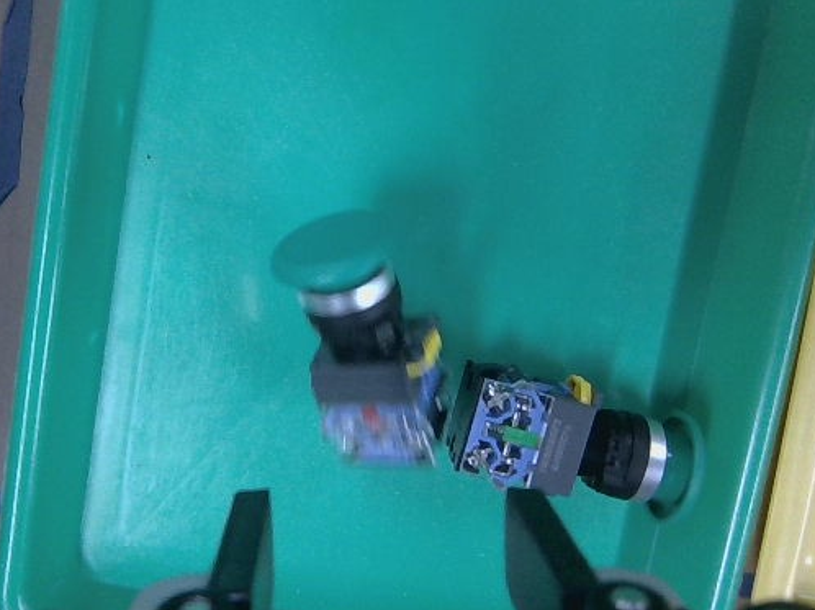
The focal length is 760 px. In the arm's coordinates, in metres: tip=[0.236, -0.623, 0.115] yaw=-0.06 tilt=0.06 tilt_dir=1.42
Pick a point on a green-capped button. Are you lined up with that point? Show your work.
Green-capped button: pixel (336, 251)
Going straight down, the gripper lands at: (369, 438)
Gap right in the picture ≈ -0.008 m
Gap up in the picture ≈ 0.057 m
Picture right, in the arm's axes = (cos(yaw), sin(yaw)) = (cos(-0.06), sin(-0.06)) = (0.998, -0.060)
Picture up, in the arm's axes = (-sin(yaw), cos(yaw)) = (0.060, 0.998)
Move = gap right · picture right + gap up · picture up = -0.008 · (0.998, -0.060) + 0.057 · (0.060, 0.998) = (-0.005, 0.057) m
New position = tip + move = (0.236, -0.623) + (-0.005, 0.057) = (0.231, -0.566) m
Distance to move = √((-0.005)² + 0.057²) = 0.057 m
Lined up (within 0.02 m)? 0.057 ≥ 0.02, so no
